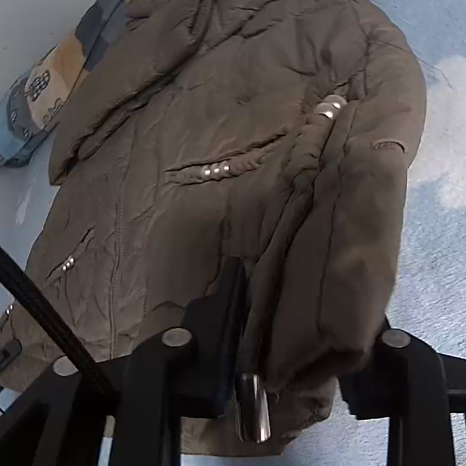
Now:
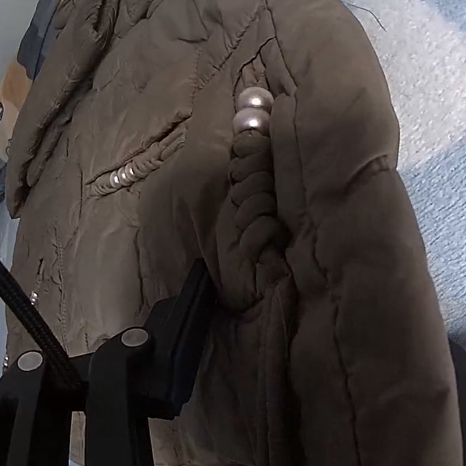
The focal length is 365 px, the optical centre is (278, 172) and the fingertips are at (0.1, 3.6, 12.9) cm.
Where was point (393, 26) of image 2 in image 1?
[465, 103]
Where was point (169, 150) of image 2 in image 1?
[268, 156]
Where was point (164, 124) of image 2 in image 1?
[268, 134]
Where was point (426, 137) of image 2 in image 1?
out of view
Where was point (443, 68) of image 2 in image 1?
out of view
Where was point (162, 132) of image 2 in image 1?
[265, 141]
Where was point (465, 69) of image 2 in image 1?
out of view
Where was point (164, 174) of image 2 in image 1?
[260, 176]
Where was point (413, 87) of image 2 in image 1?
out of view
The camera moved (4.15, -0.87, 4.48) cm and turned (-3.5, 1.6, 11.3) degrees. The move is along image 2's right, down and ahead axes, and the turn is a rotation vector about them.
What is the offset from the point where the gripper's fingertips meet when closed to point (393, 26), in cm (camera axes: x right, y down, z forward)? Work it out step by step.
In image 1: (465, 103)
Lens distortion: too large to triangulate
Estimated depth ≈ 13.7 cm
Right of the camera ≈ 4.8 cm
Down from the camera ≈ -6.0 cm
Offset = (right, down, depth) − fingertips = (4.8, -6.0, 13.7) − (0.1, 3.6, 12.9) = (4.7, -9.6, 0.8) cm
Between the fingers? no
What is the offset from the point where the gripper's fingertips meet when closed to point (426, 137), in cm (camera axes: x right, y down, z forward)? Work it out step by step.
In image 1: out of view, so can't triangulate
Estimated depth ≈ 11.8 cm
Right of the camera ≈ 5.1 cm
Down from the camera ≈ -1.2 cm
Offset = (right, down, depth) − fingertips = (5.1, -1.2, 11.8) − (0.1, 3.6, 12.9) = (5.0, -4.8, -1.1) cm
Between the fingers? no
